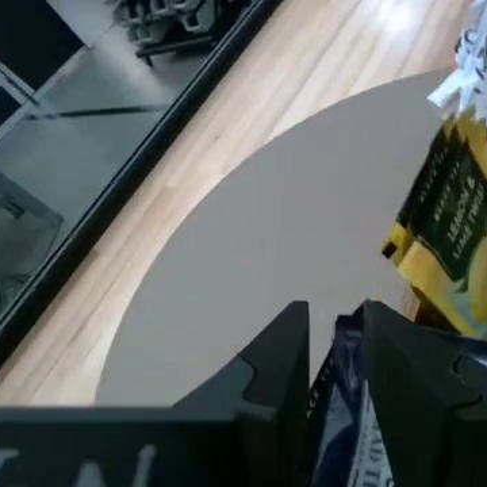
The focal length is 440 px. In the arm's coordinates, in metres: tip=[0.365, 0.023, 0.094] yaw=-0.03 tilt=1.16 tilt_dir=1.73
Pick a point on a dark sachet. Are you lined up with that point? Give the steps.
Dark sachet: at (344, 386)
Where the gripper would land if lowered vertically: (355, 348)
Offset right in the picture ~ -0.005 m
Offset up in the picture ~ -0.008 m
Picture right, in the arm's axes = (cos(yaw), sin(yaw)) = (cos(-0.03), sin(-0.03)) = (1.000, -0.030)
Picture up, in the arm's axes = (-sin(yaw), cos(yaw)) = (0.030, 1.000)
Move = offset right * picture right + offset up * picture up = -0.005 * (1.000, -0.030) + (-0.008) * (0.030, 1.000) = (-0.005, -0.008) m
New position = tip + move = (0.365, 0.023) + (-0.005, -0.008) = (0.360, 0.015) m
Length of the move = sqrt((-0.005)**2 + (-0.008)**2) = 0.009 m
Lined up (within 0.02 m)? 0.009 < 0.02, so yes
